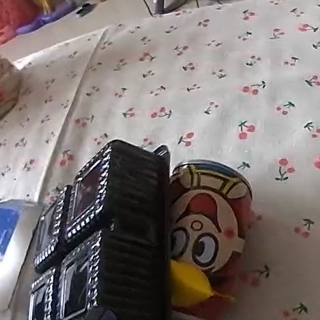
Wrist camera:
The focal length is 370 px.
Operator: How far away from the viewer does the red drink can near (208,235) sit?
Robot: 18.1 centimetres or so.
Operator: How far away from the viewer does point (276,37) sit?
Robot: 31.4 centimetres or so.
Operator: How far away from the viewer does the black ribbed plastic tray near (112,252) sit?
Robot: 15.7 centimetres or so.
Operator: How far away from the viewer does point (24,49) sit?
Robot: 131.4 centimetres or so.
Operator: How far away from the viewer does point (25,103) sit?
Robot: 40.6 centimetres or so.
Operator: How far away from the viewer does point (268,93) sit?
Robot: 27.8 centimetres or so.
